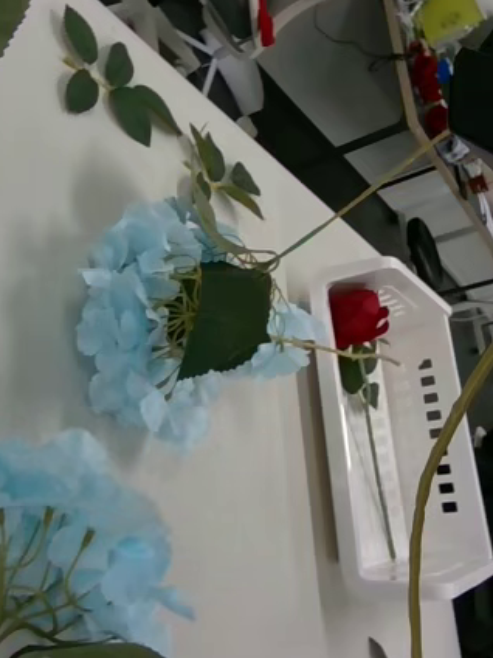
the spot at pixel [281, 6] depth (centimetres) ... 151.8
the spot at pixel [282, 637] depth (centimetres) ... 54.9
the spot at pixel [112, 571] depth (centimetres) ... 30.6
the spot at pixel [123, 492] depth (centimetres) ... 30.7
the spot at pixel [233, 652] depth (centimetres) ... 48.5
